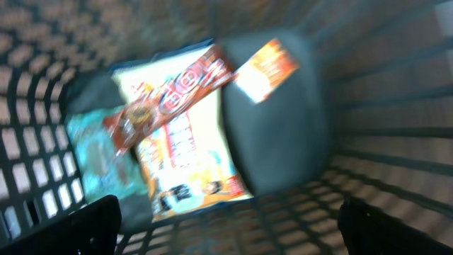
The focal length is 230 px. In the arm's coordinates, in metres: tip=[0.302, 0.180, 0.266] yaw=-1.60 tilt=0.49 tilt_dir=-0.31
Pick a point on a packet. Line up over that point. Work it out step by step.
Packet: pixel (170, 98)
Going straight down, the gripper lands at: (203, 156)
Error right in the image: about -0.042 m
Error up in the image: about 0.072 m
Image right, in the arm's axes = (cos(yaw), sin(yaw)) = (cos(-1.60), sin(-1.60)) = (-0.029, -1.000)
Image up, in the arm's axes = (-sin(yaw), cos(yaw)) = (1.000, -0.029)
Move = error right * image right + error up * image up = -0.042 * (-0.029, -1.000) + 0.072 * (1.000, -0.029) = (0.073, 0.040) m
Goal = tip + move = (0.302, 0.180) + (0.073, 0.040) = (0.375, 0.220) m
Length of the move = sqrt(0.073^2 + 0.040^2) = 0.083 m
Lined up before the move (within 0.02 m)? 0.083 >= 0.02, so no
